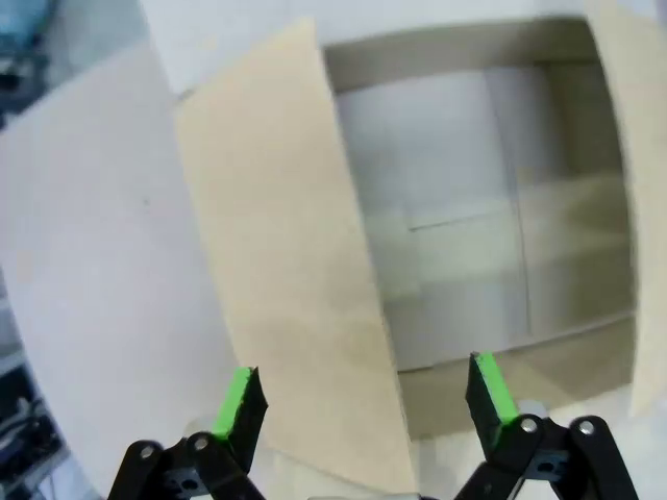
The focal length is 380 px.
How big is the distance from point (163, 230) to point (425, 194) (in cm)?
24.8

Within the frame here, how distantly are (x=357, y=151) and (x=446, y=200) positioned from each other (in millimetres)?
84

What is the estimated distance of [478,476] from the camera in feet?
0.26

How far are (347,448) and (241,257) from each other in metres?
0.13

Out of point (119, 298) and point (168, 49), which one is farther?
point (119, 298)

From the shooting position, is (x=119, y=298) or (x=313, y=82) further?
(x=119, y=298)

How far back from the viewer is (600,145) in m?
0.27

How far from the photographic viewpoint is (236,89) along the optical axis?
17.4 centimetres

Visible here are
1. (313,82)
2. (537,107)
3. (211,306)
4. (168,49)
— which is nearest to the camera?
(313,82)

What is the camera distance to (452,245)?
309 mm

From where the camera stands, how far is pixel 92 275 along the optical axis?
0.36 meters

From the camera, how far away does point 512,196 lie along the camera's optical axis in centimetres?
29.3

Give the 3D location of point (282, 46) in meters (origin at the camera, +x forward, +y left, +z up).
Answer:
(0.150, 0.027, 0.101)

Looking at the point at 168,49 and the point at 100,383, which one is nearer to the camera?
the point at 168,49

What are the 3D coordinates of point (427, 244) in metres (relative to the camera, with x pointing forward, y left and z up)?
(0.311, -0.073, 0.021)

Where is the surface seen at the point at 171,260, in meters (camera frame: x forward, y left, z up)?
(0.344, 0.167, 0.008)

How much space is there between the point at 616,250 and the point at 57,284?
61.3 centimetres

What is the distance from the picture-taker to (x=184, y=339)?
36.1 cm

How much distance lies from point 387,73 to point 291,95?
137 mm

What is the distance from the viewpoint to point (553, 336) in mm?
315

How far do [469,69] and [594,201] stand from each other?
16.1cm

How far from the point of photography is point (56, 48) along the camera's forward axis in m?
1.16

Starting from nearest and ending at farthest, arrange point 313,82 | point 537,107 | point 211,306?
1. point 313,82
2. point 537,107
3. point 211,306
